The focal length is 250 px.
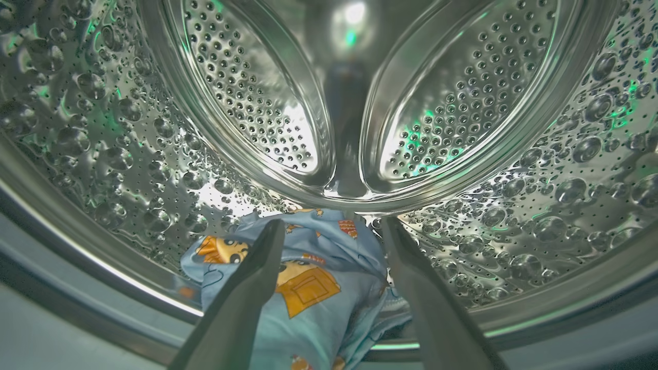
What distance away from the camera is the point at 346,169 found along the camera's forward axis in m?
0.364

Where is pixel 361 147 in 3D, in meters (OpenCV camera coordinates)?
(0.044, -0.040, 0.336)

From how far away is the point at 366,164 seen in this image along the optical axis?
1.150 ft

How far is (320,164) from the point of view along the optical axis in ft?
1.222

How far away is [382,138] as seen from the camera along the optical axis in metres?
0.325

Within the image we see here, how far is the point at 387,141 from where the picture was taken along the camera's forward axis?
0.326 meters

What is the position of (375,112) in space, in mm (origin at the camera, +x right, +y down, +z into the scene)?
(58, -78, 306)

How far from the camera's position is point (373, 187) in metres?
0.367

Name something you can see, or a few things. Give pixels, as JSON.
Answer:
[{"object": "blue cloth", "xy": [313, 318]}]

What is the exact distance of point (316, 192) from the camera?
39.2 cm

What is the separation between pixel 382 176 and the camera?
354 millimetres
